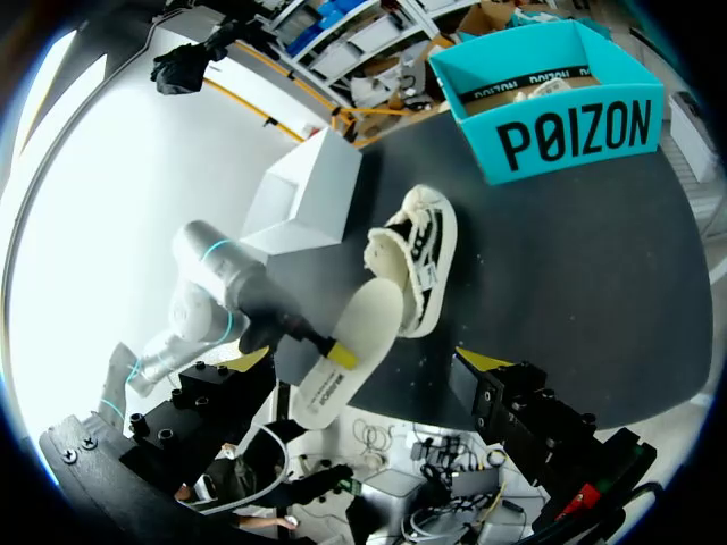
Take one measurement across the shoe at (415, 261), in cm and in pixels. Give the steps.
True size ≈ 13.6 cm
Endpoints: (364, 249), (448, 269)
Size in the image = √((448 − 364)² + (269 − 249)²) = 86 px
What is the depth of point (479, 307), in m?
0.324
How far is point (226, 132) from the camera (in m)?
1.530
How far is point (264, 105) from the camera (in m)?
1.796
